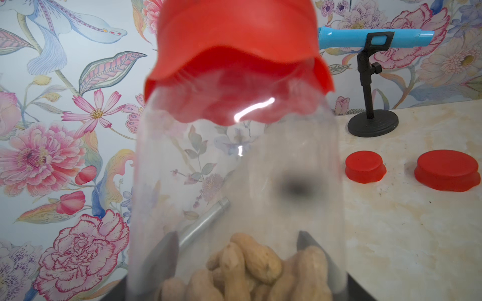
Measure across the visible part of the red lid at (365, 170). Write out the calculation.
Actual size ≈ 6.9 cm
Edges: (362, 150), (367, 182)
Size in pixels = √((367 − 362)² + (182 − 150)²) = 32 px
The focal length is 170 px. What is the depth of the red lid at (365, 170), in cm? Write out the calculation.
Distance = focal length × actual size / size in pixels = 170 × 6.9 / 32 = 36.7 cm
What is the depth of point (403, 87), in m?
0.512
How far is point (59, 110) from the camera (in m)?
0.320
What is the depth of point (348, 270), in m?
0.258
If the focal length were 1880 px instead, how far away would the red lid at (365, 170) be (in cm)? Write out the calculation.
Distance = focal length × actual size / size in pixels = 1880 × 6.9 / 32 = 405.4 cm
